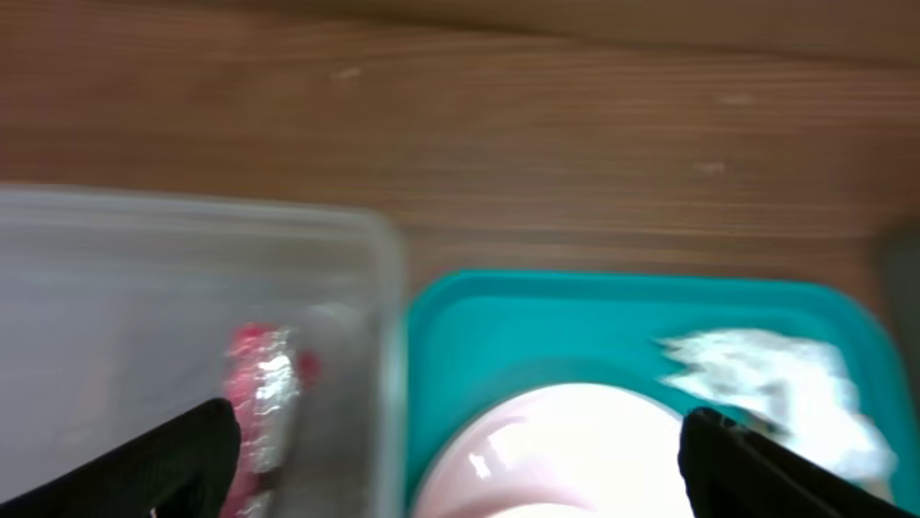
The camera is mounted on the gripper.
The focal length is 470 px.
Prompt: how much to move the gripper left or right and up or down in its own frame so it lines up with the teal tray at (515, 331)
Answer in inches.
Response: Right 1 inch and down 4 inches.

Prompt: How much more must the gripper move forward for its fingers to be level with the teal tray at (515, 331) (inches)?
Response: ~6 inches.

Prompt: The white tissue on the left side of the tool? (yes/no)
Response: No.

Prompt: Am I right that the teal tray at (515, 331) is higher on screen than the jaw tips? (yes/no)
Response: Yes.

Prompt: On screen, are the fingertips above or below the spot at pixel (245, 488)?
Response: The fingertips appear above the spot at pixel (245, 488) in the photo.

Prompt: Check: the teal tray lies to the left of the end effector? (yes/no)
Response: No.

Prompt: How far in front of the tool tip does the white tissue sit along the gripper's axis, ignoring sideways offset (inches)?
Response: ~5 inches.

